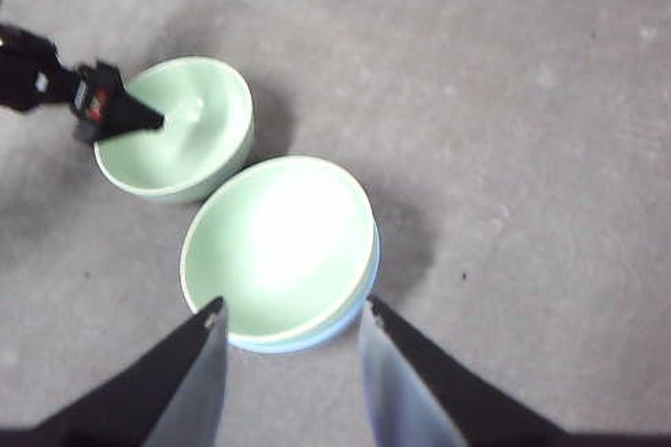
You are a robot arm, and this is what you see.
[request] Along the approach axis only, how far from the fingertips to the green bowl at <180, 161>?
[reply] 39.3 centimeters.
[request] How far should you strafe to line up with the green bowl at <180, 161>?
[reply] 9.9 centimeters left.
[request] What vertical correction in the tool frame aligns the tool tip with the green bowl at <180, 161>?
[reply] 9.5 centimeters down.
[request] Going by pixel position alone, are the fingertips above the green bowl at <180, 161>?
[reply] No.
